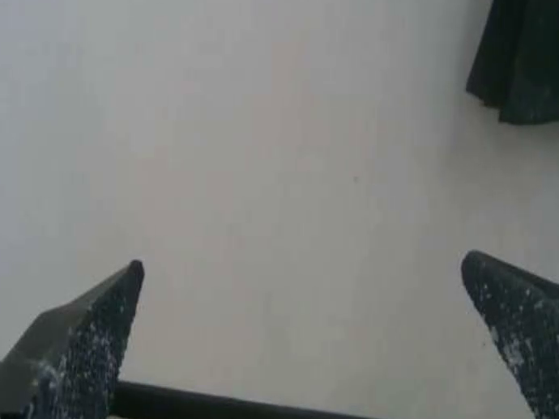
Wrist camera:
Estimate how far from the lens the point at (273,100) is.
46.3cm
nearer the camera? the point at (216,65) or the point at (462,328)
the point at (216,65)
Checking: how far is the point at (91,175) from the point at (273,100)?
25.3cm
Tell me how far into the scene the point at (324,374) sits, measured from the camera.
56.9cm
How far away from the viewer does the point at (117,194) sit?
51.8cm
